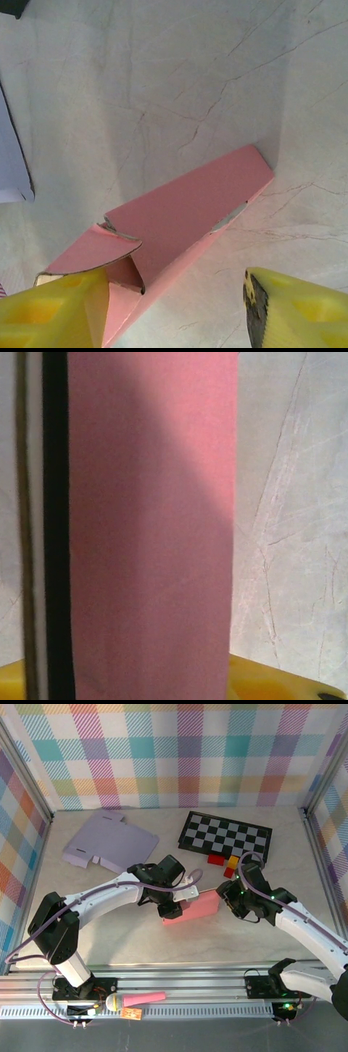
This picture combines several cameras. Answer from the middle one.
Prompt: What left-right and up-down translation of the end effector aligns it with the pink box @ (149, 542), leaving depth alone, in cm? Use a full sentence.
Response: To point right at the pink box @ (149, 542), I need to shift 0.3 cm right and 4.9 cm up.

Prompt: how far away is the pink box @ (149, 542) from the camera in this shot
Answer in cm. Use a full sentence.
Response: The camera is separated from the pink box @ (149, 542) by 5.3 cm.

